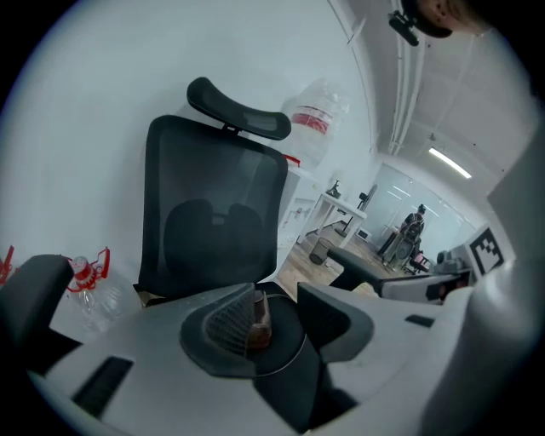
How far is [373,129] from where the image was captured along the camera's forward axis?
6.021ft

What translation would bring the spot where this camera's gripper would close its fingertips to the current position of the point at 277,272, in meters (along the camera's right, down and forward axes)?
(0.025, 0.390, 0.903)

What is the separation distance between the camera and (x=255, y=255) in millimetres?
470

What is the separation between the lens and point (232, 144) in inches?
16.36

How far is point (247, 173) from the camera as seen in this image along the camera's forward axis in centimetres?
44.6

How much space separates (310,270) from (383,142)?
4291 mm

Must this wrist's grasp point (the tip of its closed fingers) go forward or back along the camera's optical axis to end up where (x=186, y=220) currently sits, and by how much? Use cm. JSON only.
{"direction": "forward", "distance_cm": 21.4}

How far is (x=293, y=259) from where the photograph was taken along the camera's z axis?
54.96 inches

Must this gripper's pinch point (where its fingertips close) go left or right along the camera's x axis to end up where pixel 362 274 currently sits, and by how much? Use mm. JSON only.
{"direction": "right", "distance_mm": 211}

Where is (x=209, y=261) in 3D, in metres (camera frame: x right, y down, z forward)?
(-0.205, 0.139, 0.374)

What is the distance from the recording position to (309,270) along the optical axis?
1325mm

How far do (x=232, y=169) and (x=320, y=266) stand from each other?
1479mm

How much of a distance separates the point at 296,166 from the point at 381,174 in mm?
4304

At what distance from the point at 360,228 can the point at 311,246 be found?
8.934ft

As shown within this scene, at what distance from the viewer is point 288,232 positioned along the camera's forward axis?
28.88 inches

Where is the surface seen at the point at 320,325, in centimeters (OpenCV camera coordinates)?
(2.9, 6.5, 6.2)

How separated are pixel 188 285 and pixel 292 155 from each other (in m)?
0.682

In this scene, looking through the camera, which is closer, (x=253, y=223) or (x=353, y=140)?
(x=253, y=223)

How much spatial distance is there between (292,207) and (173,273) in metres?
0.536

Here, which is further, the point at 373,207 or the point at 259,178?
the point at 373,207

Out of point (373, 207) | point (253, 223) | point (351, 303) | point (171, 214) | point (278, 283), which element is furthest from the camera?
point (373, 207)

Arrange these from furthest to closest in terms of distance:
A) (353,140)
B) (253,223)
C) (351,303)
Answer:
1. (353,140)
2. (253,223)
3. (351,303)

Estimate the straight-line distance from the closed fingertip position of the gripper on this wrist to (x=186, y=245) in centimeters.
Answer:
33.6

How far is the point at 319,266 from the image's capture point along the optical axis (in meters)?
1.455

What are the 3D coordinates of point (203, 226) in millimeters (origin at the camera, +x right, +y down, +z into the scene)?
(-208, 23, 354)

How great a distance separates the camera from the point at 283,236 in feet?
2.403

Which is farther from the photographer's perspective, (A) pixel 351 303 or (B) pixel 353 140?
(B) pixel 353 140
